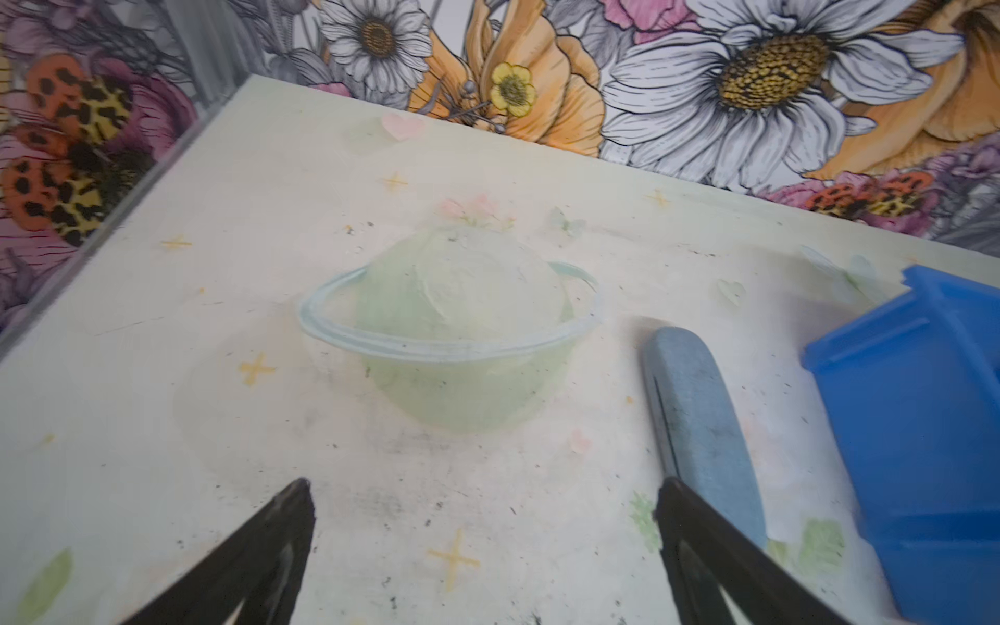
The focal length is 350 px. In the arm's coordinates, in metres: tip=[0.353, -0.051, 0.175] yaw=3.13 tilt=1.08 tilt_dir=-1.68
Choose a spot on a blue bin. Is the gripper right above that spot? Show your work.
Blue bin: pixel (904, 370)
Spot straight below the gripper: (441, 538)
Offset right in the picture ~ 0.355 m
Offset up in the picture ~ 0.103 m
Picture right, in the arm's axes = (cos(yaw), sin(yaw)) = (cos(3.13), sin(3.13)) = (-1.000, 0.012)
Picture up, in the arm's axes = (-sin(yaw), cos(yaw)) = (-0.012, -1.000)
Move = offset right * picture right + offset up * picture up = 0.355 * (-1.000, 0.012) + 0.103 * (-0.012, -1.000) = (-0.356, -0.099) m
New position = tip + move = (0.353, -0.051) + (-0.356, -0.099) = (-0.003, -0.150) m
Distance to move = sqrt((-0.356)**2 + (-0.099)**2) = 0.370 m
Lined up (within 0.02 m)? 0.370 >= 0.02, so no
